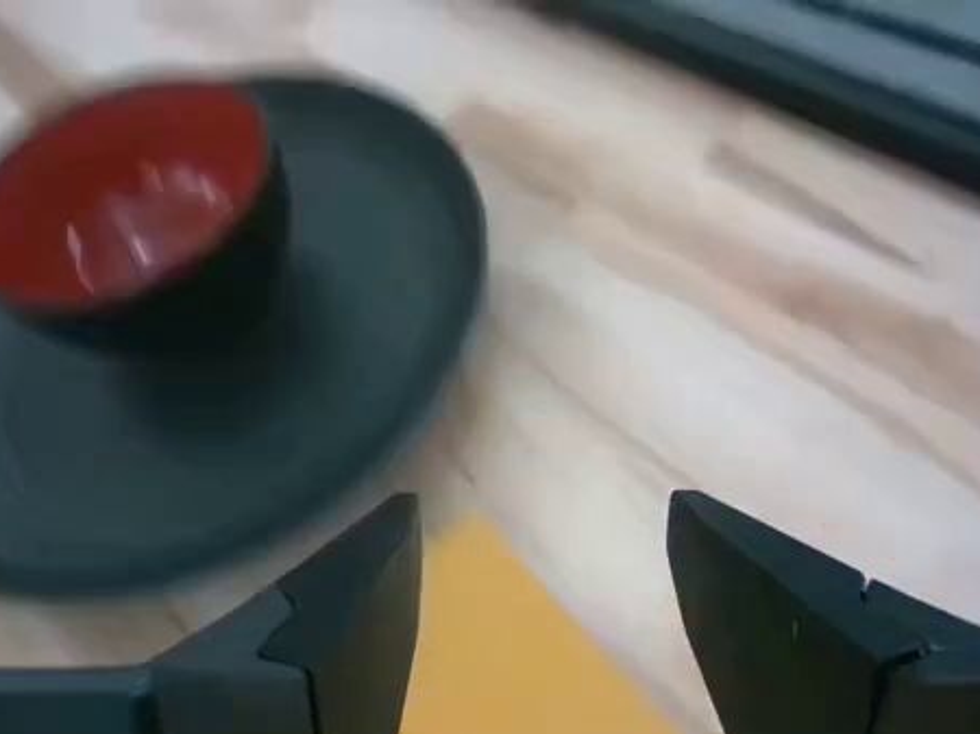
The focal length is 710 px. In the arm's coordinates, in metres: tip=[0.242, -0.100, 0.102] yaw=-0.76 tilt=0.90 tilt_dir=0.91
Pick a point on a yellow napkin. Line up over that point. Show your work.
Yellow napkin: at (528, 711)
Going straight down, the gripper lands at: (560, 652)
Gap right in the image ≈ -0.010 m
Gap up in the image ≈ -0.015 m
Image right, in the arm's axes = (cos(yaw), sin(yaw)) = (cos(-0.76), sin(-0.76)) = (0.725, -0.689)
Image up, in the arm's axes = (-sin(yaw), cos(yaw)) = (0.689, 0.725)
Move = gap right × image right + gap up × image up = -0.010 × (0.725, -0.689) + (-0.015) × (0.689, 0.725) = (-0.018, -0.004) m
Target = tip + move = (0.242, -0.100) + (-0.018, -0.004) = (0.224, -0.104) m
Length of the move = √((-0.018)² + (-0.004)²) = 0.018 m
Lined up already (within 0.02 m)? 0.018 < 0.02, so yes
